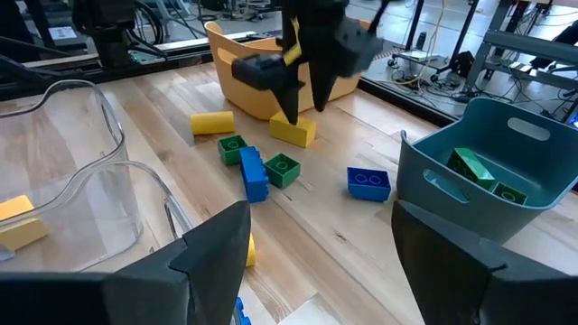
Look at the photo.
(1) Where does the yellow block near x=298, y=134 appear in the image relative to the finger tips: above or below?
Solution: The yellow block near x=298, y=134 appears above the finger tips in the image.
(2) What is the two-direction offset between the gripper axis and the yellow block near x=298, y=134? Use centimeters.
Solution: The sideways and vertical offset from the gripper's axis to the yellow block near x=298, y=134 is 0.3 cm left and 4.9 cm down.
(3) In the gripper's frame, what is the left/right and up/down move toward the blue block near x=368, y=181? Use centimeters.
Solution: In the gripper's frame, pointing the fingers straight at the blue block near x=368, y=181 calls for a shift of 7.6 cm right and 8.1 cm down.
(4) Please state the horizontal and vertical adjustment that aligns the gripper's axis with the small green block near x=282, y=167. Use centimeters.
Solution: Move the gripper 2.3 cm left and 7.2 cm down.
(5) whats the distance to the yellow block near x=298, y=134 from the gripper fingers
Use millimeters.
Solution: 301 mm from the fingertips.
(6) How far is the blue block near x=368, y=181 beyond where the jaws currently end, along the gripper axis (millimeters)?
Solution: Around 212 mm forward.
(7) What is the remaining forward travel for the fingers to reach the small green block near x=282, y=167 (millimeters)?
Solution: Approximately 231 mm.
